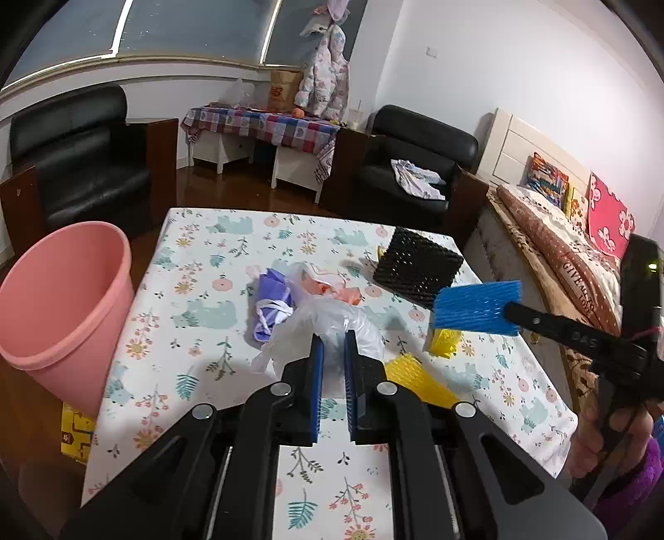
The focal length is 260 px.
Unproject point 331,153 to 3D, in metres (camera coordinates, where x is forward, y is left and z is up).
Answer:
(1.388, 0.007, 0.706)

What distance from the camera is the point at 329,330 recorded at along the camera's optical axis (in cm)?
11.6

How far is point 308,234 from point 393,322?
0.615 ft

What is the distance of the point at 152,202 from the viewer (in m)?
0.968

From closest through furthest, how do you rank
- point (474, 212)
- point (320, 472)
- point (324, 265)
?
point (320, 472)
point (324, 265)
point (474, 212)

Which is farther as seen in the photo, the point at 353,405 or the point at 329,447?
the point at 329,447

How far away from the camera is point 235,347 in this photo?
213mm

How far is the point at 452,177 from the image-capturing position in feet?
4.867

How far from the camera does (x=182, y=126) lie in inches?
61.37

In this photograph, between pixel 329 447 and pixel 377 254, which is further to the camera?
pixel 377 254

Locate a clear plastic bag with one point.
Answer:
(332, 322)

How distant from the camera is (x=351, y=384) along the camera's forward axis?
0.081 meters

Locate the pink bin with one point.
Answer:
(62, 299)

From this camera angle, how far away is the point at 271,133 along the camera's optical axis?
147.0cm

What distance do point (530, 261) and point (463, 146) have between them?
1.312 meters

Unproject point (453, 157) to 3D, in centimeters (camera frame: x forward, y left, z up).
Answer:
(156.5, -87.4, 84.2)

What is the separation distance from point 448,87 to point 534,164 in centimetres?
87.7

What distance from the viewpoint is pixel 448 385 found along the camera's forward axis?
0.746 feet

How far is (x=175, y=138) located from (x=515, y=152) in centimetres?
218.7
